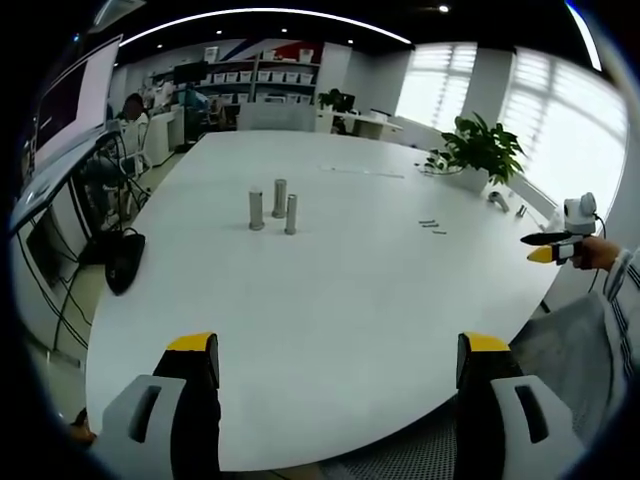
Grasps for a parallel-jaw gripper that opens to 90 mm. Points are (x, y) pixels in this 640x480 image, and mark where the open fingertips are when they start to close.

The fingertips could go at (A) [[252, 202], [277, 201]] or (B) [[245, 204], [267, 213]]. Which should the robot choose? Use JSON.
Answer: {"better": "B", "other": "slips"}

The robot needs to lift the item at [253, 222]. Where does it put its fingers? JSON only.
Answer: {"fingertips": [[242, 209], [269, 207]]}

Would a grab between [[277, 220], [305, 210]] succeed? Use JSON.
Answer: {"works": true}

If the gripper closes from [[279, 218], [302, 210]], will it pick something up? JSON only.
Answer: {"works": true}

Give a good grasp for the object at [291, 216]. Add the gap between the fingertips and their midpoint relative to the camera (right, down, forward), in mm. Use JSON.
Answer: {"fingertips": [[280, 213], [302, 215]], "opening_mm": 34, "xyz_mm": [-62, -45, 310]}

